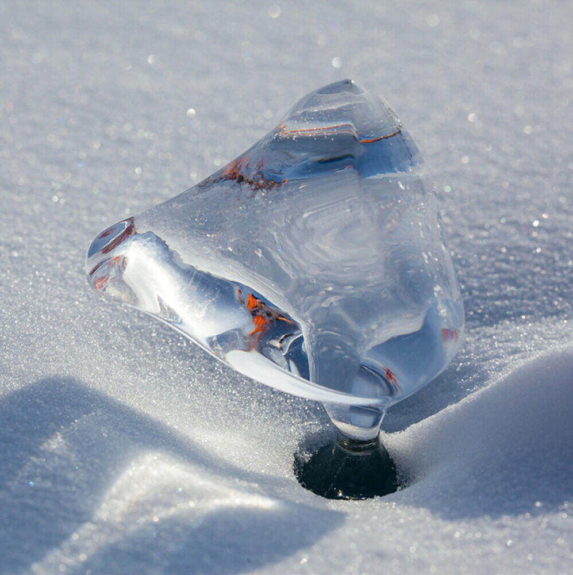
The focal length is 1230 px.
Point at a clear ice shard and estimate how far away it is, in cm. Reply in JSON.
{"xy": [304, 261], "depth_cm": 45.9}
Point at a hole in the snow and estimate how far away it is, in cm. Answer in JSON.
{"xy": [346, 468], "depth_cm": 49.1}
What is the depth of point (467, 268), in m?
0.602
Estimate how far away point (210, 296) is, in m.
0.479
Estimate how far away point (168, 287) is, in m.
0.483
